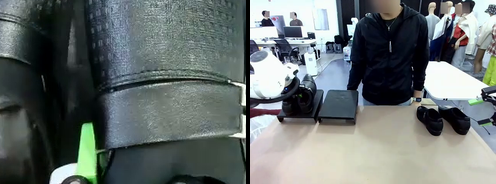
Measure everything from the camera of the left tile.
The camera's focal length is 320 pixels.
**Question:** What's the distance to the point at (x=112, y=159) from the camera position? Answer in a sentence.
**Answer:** I'd say 4.3 inches.

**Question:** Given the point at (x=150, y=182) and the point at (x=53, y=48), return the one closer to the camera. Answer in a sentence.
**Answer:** The point at (x=150, y=182) is nearer.

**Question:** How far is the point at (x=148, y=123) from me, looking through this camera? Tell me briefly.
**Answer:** Roughly 4.1 inches from the viewpoint.

